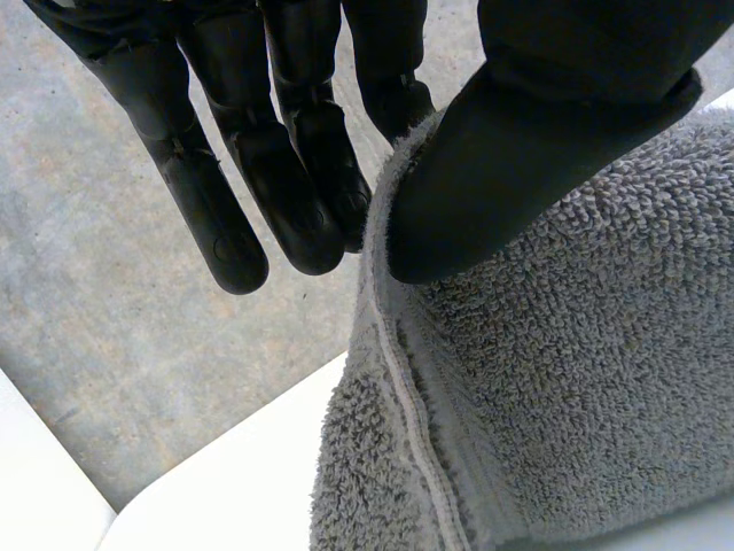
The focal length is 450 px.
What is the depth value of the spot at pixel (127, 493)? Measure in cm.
59.1
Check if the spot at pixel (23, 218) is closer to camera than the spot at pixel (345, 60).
Yes.
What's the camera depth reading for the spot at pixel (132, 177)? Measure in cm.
57.9
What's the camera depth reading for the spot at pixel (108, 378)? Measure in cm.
58.3
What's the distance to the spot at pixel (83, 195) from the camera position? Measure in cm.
56.6
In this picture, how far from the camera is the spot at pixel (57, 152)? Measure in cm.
55.7
